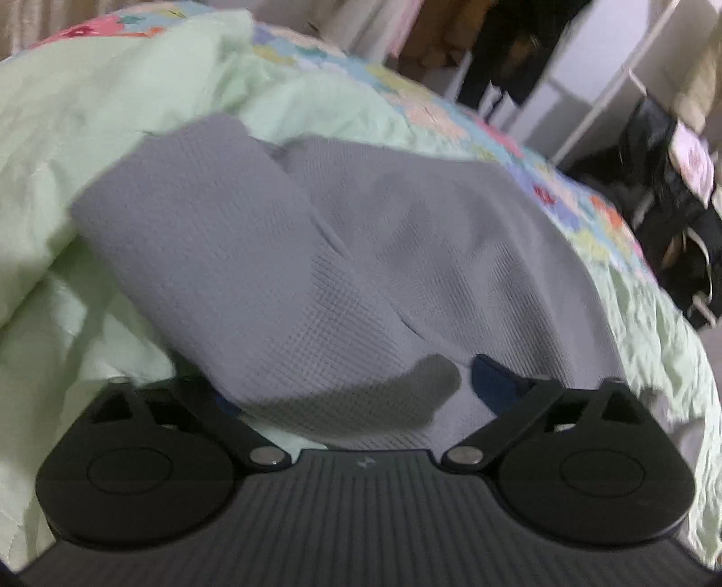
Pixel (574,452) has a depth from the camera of 5.5cm.
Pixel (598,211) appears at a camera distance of 67.4cm.
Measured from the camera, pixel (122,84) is 10.7cm away.
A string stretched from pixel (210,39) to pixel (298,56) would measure 32.5cm.
